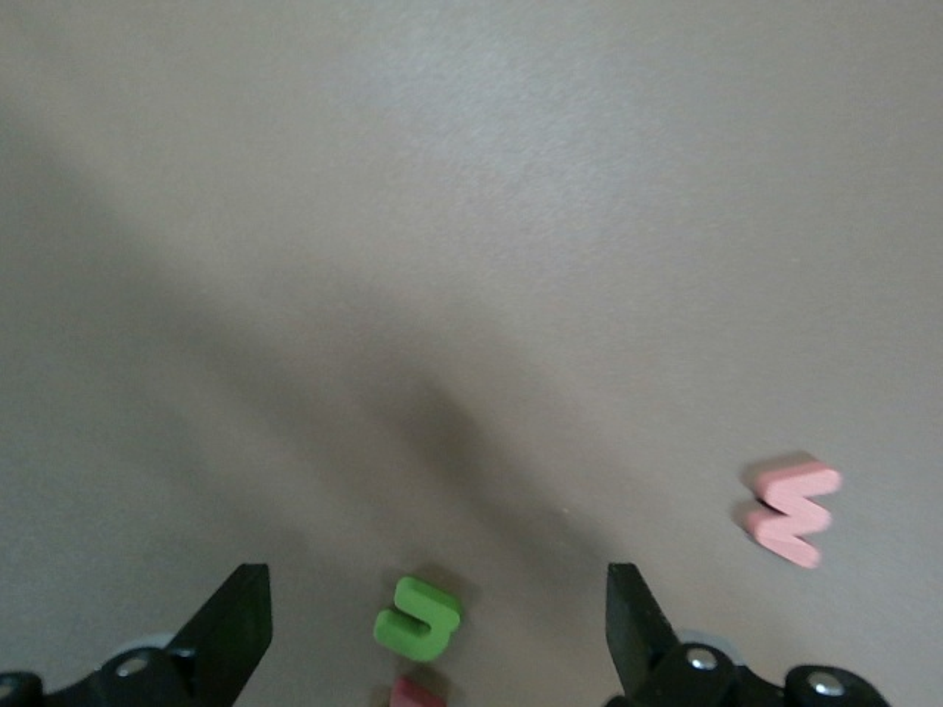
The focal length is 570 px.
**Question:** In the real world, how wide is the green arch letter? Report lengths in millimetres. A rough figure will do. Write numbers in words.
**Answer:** Twenty-three millimetres.

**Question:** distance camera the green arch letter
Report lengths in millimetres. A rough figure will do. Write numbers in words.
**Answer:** Two hundred millimetres.

